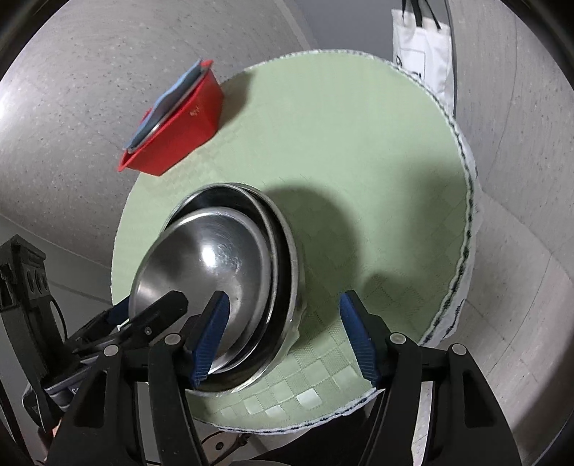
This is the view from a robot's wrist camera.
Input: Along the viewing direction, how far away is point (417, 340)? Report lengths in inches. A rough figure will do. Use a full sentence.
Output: The range from the camera to point (417, 340) is 4 inches.
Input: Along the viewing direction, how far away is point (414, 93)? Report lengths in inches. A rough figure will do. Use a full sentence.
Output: The camera is separated from point (414, 93) by 7 inches.
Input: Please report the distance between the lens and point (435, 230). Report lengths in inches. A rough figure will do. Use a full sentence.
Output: Point (435, 230) appears at a camera distance of 5 inches.
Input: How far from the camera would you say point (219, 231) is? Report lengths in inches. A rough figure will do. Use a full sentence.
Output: The camera is separated from point (219, 231) by 6 inches.
